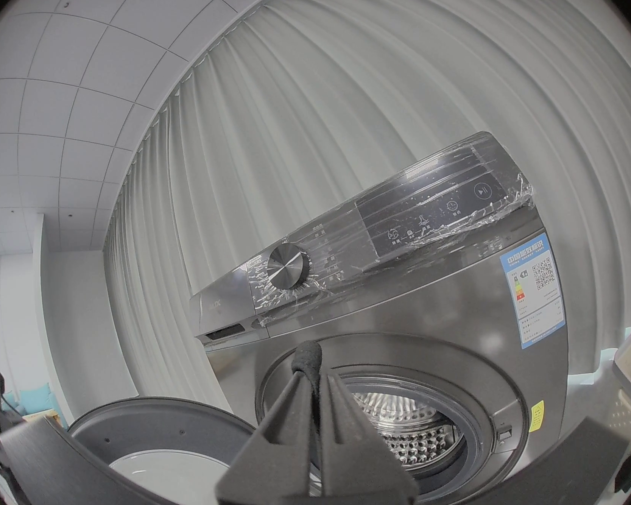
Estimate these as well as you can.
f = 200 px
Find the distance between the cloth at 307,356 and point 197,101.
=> 1.776 m
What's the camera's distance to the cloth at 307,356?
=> 0.089 m
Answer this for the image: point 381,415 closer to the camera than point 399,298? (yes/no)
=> No
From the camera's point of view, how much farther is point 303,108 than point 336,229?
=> 0.547 m
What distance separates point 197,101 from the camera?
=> 1.104 m
